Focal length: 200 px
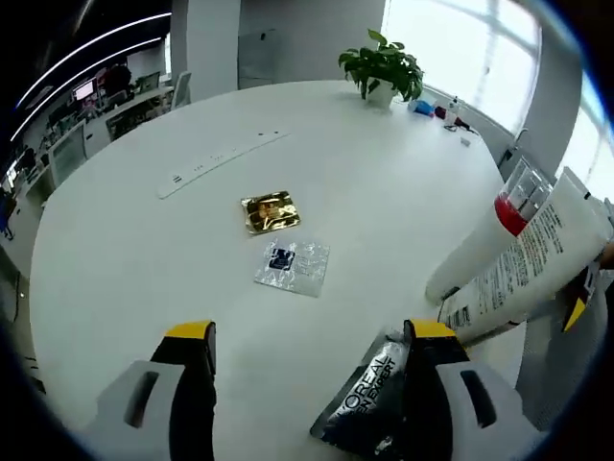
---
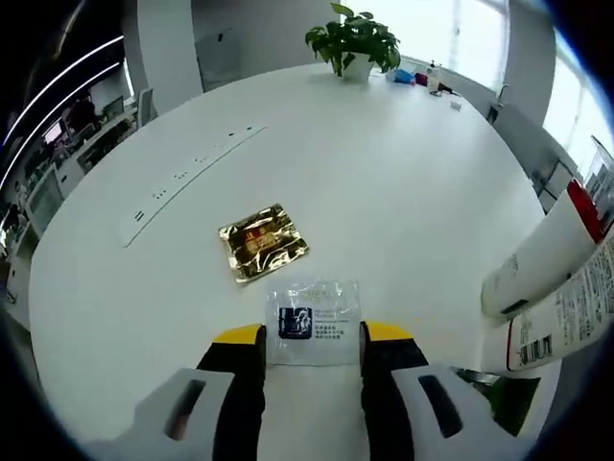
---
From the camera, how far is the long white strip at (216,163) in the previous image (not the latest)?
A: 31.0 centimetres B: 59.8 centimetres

A

